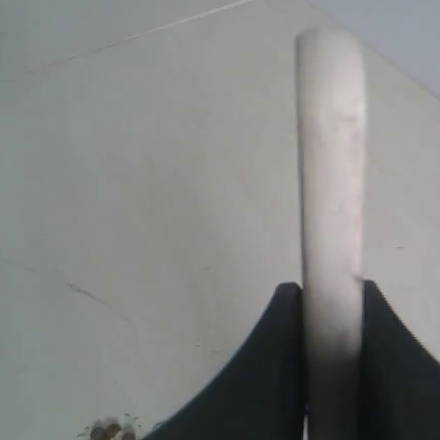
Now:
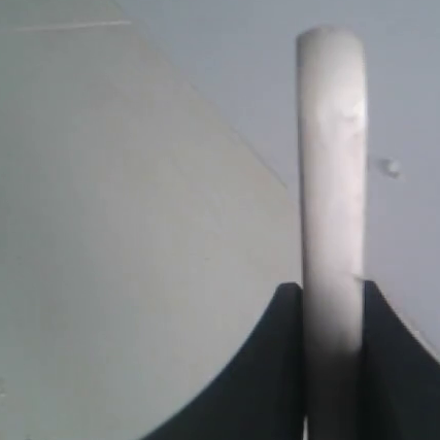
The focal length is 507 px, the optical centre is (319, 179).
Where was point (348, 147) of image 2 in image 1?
moved
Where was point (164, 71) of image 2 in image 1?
[328, 25]
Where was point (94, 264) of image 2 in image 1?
[266, 258]
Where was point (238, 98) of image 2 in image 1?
[414, 29]
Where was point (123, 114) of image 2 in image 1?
[287, 82]
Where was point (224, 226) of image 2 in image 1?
[416, 194]
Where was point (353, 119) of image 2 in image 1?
moved
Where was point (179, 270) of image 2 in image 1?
[366, 257]
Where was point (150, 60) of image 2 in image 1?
[313, 16]
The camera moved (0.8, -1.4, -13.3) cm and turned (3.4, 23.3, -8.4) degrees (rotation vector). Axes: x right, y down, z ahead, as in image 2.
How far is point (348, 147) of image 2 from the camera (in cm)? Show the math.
Match in image 1: it moved, so can't triangulate
Depth by eye: about 8.2 cm
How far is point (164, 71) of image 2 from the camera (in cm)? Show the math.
Match in image 1: (328, 25)
Lens distortion: small
Without the rotation = (328, 25) rotated by (-3.4, -23.3, 8.4) degrees = (136, 35)
Disparity in y = 35 - 71 = -36 px
Pixels from centre = 35 - 179 = -144 px
Depth = (focal length * move down - pixels from centre * move ahead) / disparity = (507 * (-1.4) - (-144) * (-13.3)) / (-36) = (-709.8 - 1915.2) / (-36) = -2625 / (-36) = 72.9 cm
